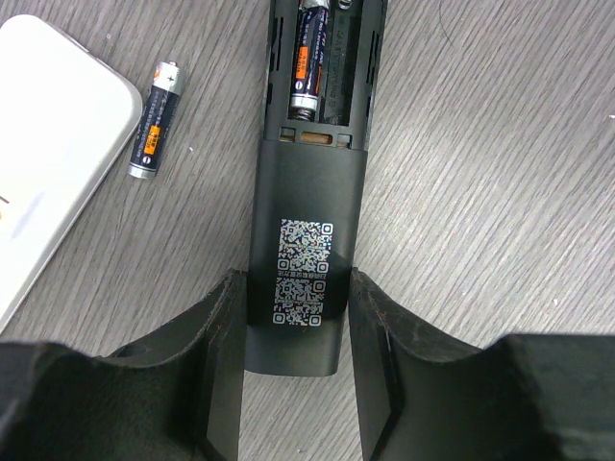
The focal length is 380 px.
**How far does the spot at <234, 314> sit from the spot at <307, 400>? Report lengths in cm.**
About 8.1 centimeters.

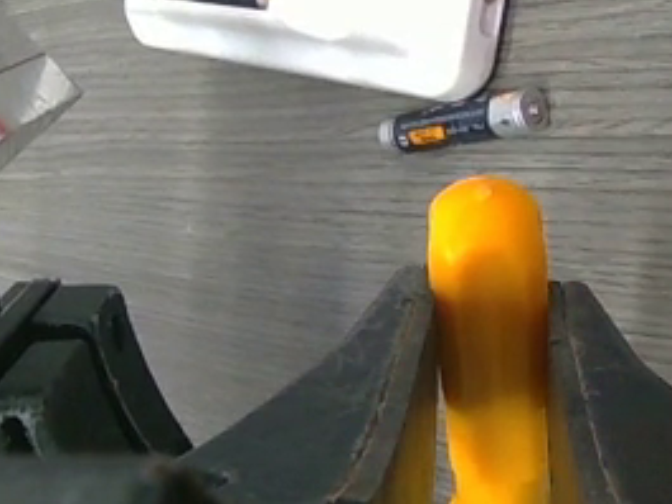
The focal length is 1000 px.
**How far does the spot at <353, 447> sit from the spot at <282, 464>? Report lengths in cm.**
About 0.7 centimeters.

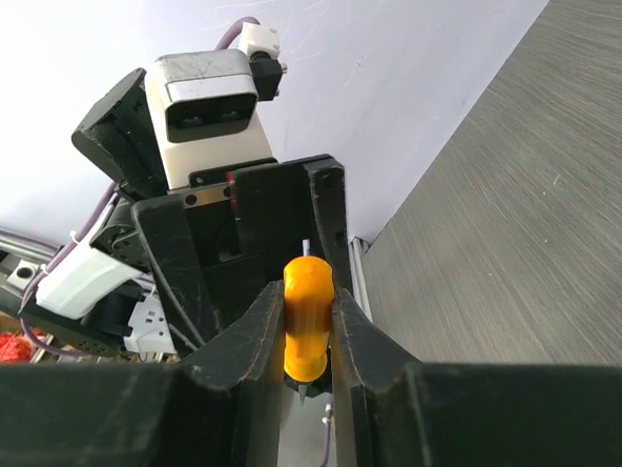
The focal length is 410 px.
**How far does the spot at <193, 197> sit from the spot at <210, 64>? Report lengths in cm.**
About 6.3 centimeters.

